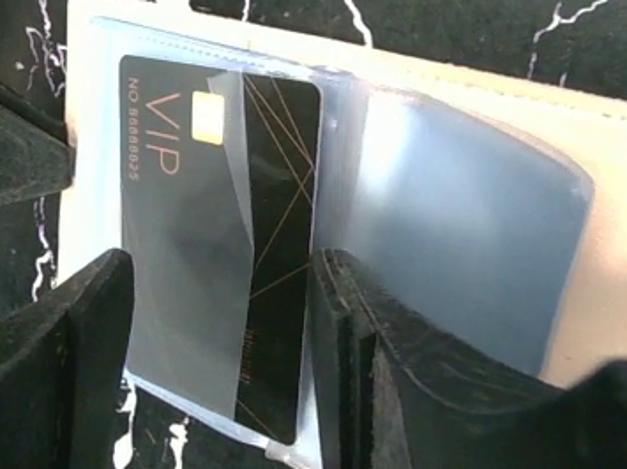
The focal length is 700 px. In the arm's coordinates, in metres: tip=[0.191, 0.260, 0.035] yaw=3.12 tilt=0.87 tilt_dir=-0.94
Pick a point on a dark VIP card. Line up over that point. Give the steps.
Dark VIP card: at (218, 141)
Where the gripper would land: (244, 249)
Offset right in the image: about -0.008 m
Offset up in the image: about 0.024 m
Image right, in the arm's axes = (cos(yaw), sin(yaw)) = (cos(3.12), sin(3.12)) = (-1.000, 0.022)
Image up, in the arm's axes = (-sin(yaw), cos(yaw)) = (-0.022, -1.000)
Move = offset right * image right + offset up * image up = -0.008 * (-1.000, 0.022) + 0.024 * (-0.022, -1.000) = (0.007, -0.024) m
Goal = tip + move = (0.191, 0.260) + (0.007, -0.024) = (0.198, 0.236) m
Distance to move = sqrt(0.007^2 + (-0.024)^2) = 0.025 m
Already lined up (within 0.02 m)? 0.025 >= 0.02, so no
